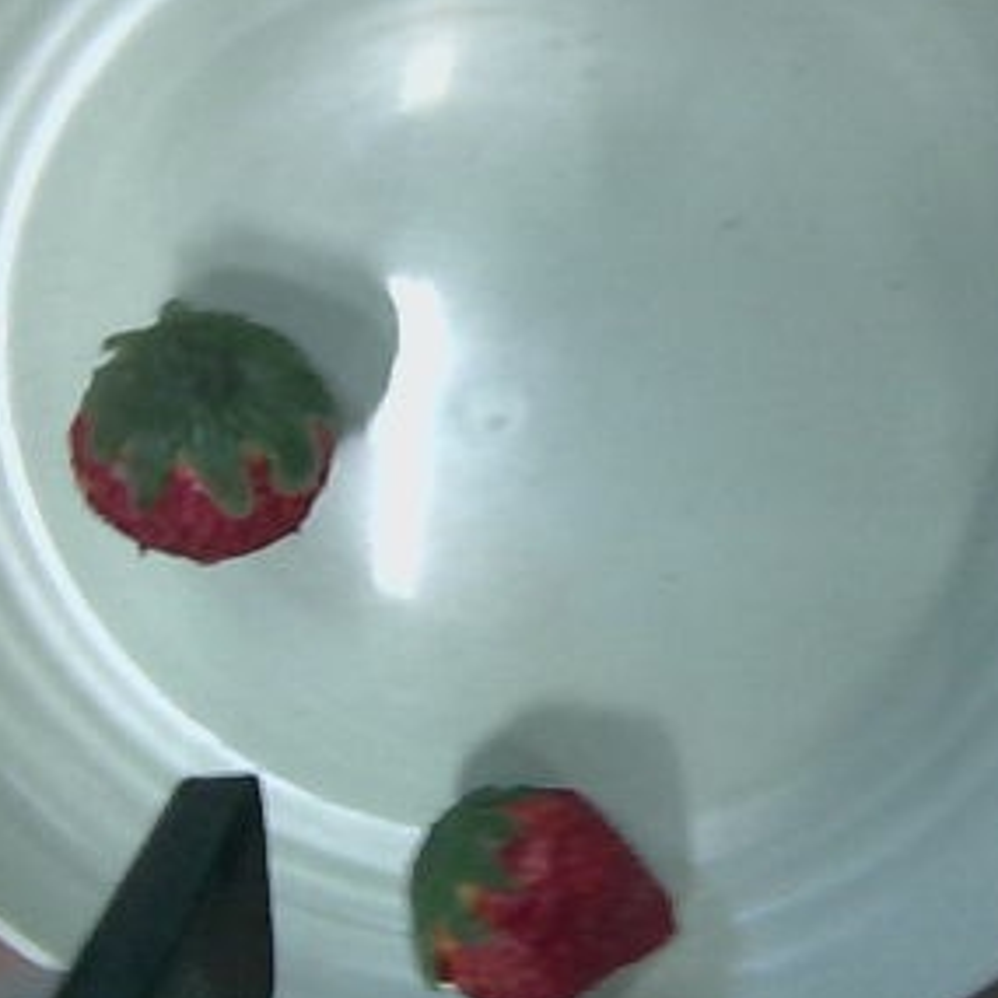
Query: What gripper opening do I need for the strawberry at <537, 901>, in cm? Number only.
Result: 3.2
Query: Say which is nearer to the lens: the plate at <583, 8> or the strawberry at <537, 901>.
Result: plate
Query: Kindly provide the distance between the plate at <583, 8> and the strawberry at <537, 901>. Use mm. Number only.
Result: 121
